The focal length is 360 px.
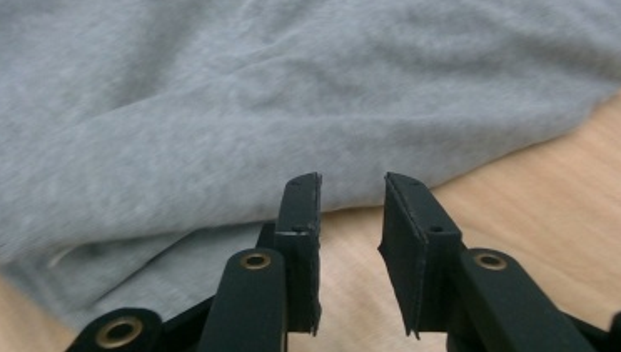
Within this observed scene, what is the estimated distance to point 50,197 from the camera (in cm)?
12.6

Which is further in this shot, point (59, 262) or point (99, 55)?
point (99, 55)

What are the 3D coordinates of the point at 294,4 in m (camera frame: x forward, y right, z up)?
(0.208, -0.009, 0.098)

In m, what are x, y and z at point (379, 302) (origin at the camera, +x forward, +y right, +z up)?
(0.133, 0.026, -0.047)

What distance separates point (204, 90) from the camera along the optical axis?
0.152 metres

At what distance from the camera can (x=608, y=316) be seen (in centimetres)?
13.0

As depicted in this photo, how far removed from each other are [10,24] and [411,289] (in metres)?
0.244

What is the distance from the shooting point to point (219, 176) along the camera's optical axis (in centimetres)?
13.6

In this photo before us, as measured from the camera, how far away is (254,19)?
21.3 cm

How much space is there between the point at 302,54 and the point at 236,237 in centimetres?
8.2

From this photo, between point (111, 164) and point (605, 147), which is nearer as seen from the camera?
point (111, 164)

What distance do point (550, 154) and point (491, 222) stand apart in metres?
0.051

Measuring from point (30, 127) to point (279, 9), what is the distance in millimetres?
137

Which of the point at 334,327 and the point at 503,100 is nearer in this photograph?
the point at 334,327

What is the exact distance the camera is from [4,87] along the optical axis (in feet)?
0.539

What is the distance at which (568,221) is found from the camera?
0.150 m

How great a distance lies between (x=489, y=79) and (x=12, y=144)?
0.200m

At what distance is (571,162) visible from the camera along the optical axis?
0.164m

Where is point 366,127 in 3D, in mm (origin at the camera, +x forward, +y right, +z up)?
(145, 23, 19)

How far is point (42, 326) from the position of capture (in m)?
0.130
